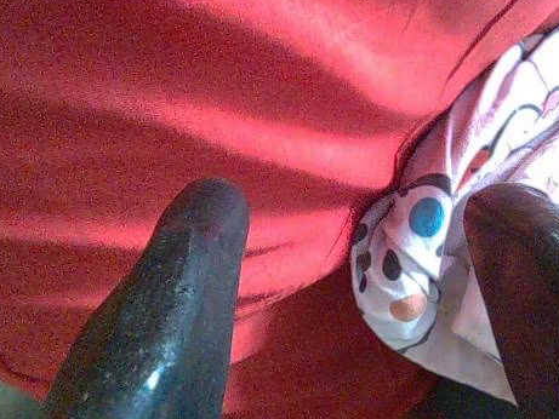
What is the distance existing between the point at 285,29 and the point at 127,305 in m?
0.090

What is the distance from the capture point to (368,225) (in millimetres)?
394

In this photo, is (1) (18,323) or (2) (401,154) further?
(2) (401,154)

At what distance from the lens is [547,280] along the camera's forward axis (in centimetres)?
6.8

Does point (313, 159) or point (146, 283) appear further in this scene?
point (313, 159)

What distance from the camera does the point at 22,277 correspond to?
18.0 cm

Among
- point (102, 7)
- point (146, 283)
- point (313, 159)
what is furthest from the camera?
point (313, 159)

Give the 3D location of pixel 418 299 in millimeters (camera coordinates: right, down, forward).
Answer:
(105, 68, 363)

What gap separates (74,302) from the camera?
20.6 centimetres

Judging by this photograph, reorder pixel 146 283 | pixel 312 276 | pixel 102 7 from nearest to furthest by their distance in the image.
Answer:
pixel 146 283 < pixel 102 7 < pixel 312 276

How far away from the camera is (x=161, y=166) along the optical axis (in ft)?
0.503

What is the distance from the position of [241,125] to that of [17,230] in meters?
0.076

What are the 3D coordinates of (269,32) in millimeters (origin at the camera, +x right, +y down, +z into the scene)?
(-3, -47, 125)

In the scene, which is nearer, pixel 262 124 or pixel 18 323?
pixel 262 124

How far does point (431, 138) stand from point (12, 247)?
0.301 meters

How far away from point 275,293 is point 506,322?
237 millimetres

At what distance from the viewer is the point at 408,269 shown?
0.355 m

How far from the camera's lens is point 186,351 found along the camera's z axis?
0.062 m

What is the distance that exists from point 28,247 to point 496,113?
1.067 ft

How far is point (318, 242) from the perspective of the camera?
12.91 inches

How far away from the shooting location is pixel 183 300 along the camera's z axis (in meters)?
0.065

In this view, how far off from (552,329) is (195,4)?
95mm

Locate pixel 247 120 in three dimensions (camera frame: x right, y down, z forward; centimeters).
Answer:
(-1.0, -2.9, 15.8)
